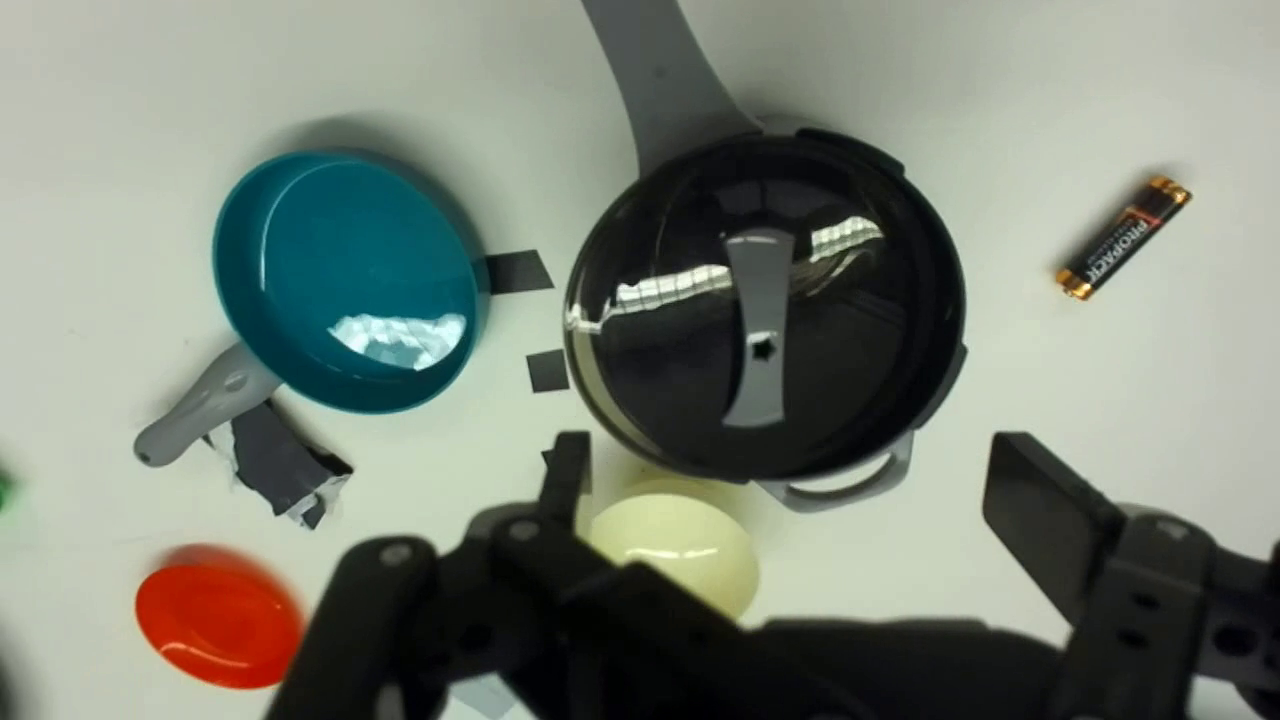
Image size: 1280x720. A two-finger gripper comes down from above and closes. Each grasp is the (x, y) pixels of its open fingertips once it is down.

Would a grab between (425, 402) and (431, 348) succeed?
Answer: No

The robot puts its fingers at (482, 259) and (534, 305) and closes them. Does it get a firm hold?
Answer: No

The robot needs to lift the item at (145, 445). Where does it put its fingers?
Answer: [[309, 413], [346, 331]]

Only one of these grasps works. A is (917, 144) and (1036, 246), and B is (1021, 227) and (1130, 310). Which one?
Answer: B

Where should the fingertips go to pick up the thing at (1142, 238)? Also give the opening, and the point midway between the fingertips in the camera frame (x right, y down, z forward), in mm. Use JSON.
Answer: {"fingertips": [[1077, 210], [1143, 260]], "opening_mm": 33, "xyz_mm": [173, -46, 272]}

